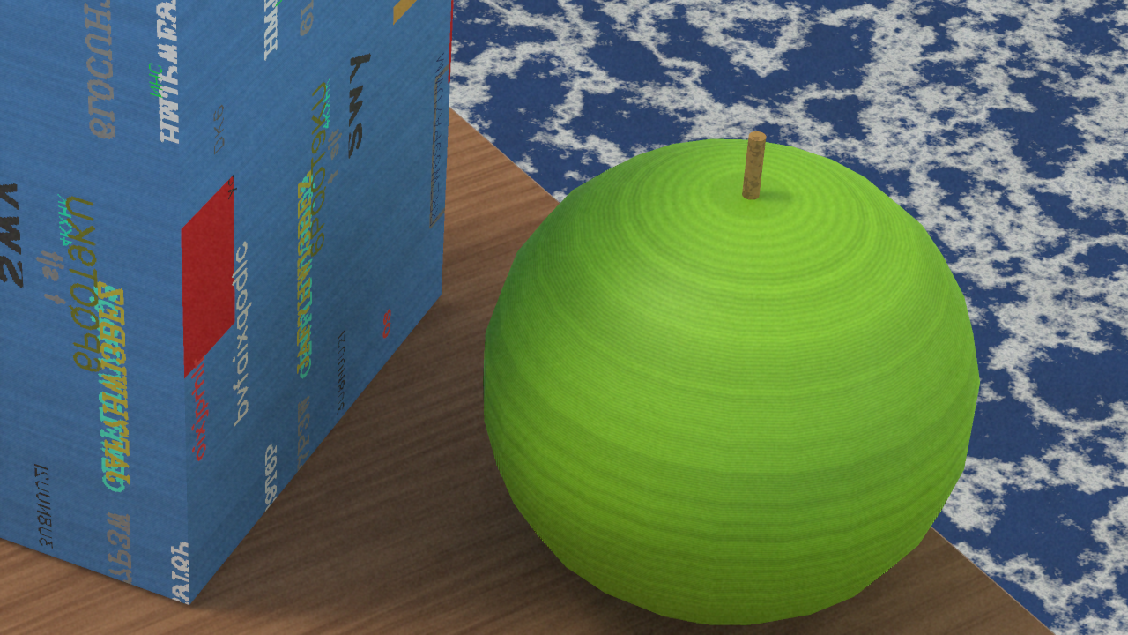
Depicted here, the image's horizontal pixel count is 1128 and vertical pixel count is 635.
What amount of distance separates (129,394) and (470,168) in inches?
5.21

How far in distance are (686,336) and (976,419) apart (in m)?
1.548

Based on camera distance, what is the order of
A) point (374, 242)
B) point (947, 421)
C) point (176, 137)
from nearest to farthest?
point (176, 137), point (947, 421), point (374, 242)

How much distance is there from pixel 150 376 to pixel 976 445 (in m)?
1.527

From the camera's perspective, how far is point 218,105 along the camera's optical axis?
42.3cm

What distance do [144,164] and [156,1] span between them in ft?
0.088

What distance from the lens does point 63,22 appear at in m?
0.411

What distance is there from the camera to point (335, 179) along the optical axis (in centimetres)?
47.1

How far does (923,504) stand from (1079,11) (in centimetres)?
196.1

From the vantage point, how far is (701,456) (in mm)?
428

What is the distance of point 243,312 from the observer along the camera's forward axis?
0.453 meters

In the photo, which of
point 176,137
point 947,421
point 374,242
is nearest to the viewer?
point 176,137

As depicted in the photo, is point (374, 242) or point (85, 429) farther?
point (374, 242)

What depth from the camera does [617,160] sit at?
2.163 meters

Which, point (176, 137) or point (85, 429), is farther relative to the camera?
point (85, 429)

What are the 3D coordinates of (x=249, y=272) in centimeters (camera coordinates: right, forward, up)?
(-4.6, 45.0, 0.7)

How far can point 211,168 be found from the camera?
0.427m

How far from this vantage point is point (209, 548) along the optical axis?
46.7cm

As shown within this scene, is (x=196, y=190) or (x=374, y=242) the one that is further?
(x=374, y=242)

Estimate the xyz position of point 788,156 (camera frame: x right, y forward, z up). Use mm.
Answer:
(33, 454, 24)

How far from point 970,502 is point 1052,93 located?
0.479 metres

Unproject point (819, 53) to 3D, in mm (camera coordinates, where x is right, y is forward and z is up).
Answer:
(190, 2290, 197)

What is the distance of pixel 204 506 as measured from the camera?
461 mm
